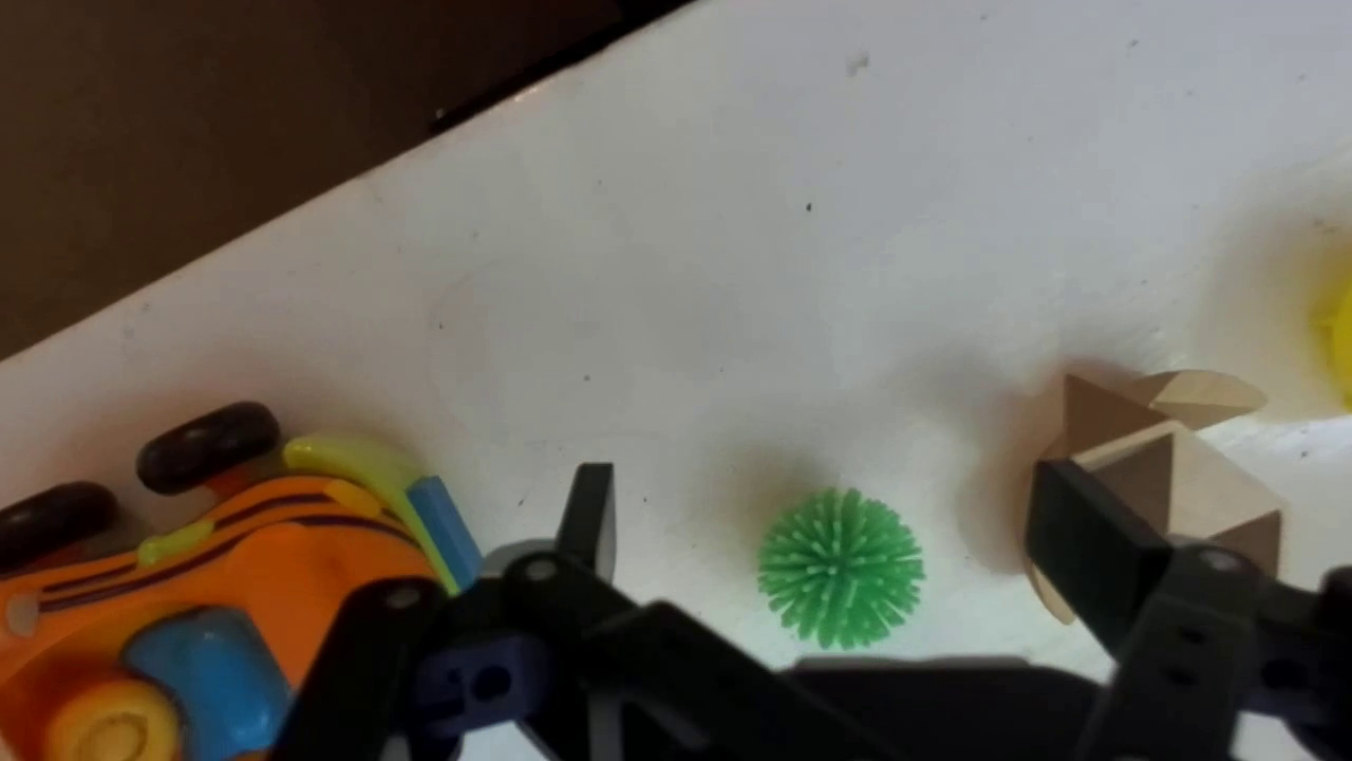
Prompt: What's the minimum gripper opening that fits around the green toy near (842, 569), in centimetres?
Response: 3.6 cm

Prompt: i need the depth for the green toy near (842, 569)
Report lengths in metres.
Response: 0.181 m

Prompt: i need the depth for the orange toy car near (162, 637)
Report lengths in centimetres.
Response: 15.1 cm

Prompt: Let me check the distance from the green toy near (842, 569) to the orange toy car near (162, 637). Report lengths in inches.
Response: 5.6 in

